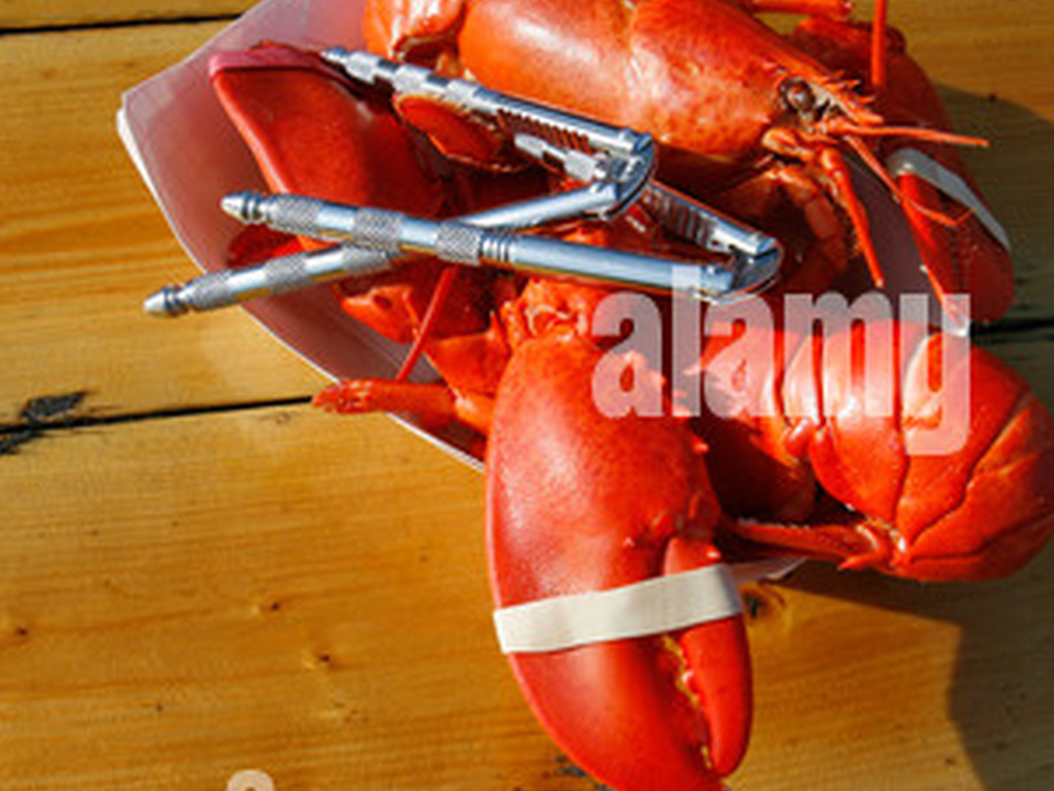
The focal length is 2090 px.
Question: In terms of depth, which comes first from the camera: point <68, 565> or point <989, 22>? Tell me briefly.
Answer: Should be point <68, 565>.

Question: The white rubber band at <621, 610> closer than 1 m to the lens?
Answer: yes

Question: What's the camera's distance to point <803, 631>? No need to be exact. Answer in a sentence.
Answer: It's roughly 0.62 m from the lens.

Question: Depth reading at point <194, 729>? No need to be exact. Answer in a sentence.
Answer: I'd estimate 0.59 m.

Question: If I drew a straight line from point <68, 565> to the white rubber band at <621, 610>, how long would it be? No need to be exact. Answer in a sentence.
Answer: It's about 0.18 m.

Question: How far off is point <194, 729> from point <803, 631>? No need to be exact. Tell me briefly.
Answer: 0.18 m or so.

